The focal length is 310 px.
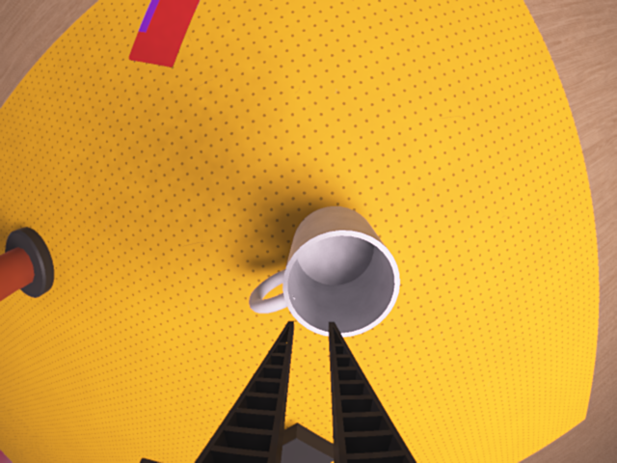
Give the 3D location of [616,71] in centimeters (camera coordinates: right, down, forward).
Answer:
(129.1, -66.9, 71.6)

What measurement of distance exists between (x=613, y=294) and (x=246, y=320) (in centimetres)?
168.3

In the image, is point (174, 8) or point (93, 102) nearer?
point (174, 8)

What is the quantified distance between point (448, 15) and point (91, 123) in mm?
359

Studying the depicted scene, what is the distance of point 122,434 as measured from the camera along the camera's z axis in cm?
36.2

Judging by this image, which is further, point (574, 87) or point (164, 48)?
point (574, 87)

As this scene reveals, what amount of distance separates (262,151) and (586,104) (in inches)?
50.11

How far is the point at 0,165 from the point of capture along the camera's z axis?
25.9cm

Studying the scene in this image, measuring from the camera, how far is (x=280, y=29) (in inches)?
8.91

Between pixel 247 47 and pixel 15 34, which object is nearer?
pixel 247 47

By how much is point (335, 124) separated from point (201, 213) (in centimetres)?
14.1

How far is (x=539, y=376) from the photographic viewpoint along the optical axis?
31.3 cm

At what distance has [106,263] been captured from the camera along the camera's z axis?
0.285 meters

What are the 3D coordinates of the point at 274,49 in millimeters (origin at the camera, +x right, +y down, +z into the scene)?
(-29, -153, 231)

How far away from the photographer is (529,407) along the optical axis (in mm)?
329

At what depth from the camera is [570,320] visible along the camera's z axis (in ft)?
0.954

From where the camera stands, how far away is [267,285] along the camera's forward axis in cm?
24.9
